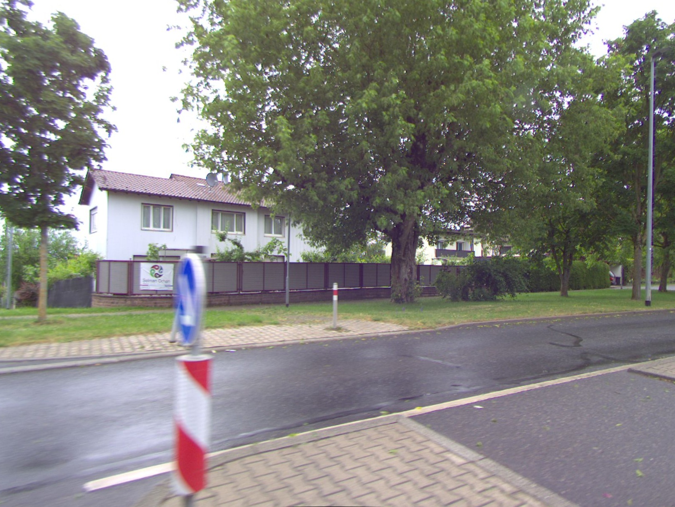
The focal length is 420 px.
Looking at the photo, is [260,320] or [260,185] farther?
[260,185]

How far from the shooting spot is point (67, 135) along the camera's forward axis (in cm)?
852

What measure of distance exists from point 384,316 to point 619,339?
464 cm

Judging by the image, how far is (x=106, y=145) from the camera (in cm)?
907

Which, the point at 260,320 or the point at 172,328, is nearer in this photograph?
the point at 172,328

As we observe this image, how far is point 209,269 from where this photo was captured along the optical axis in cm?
1683

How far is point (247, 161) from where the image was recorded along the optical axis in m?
12.0

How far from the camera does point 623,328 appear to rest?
9163mm

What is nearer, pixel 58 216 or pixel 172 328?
pixel 172 328

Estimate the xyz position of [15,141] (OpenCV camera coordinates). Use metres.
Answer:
(-7.21, -2.41, 9.29)

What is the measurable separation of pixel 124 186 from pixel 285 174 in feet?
55.1

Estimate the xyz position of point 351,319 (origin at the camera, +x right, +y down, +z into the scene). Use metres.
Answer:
(0.31, 1.44, 9.51)

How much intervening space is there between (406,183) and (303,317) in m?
5.45

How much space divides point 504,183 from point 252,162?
9458 millimetres

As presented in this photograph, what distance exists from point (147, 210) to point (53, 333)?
807 inches

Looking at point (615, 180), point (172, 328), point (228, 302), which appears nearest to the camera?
point (172, 328)

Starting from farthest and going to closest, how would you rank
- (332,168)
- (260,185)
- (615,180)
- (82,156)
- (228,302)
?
(615,180)
(228,302)
(332,168)
(260,185)
(82,156)

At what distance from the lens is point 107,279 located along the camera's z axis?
51.9 ft

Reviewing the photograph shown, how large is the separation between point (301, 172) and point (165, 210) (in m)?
17.8

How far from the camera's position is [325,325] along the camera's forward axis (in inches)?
327

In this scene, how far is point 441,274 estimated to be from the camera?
66.9ft

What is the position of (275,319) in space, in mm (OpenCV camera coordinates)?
(-1361, 1383, 9089)

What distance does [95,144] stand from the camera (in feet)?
29.0
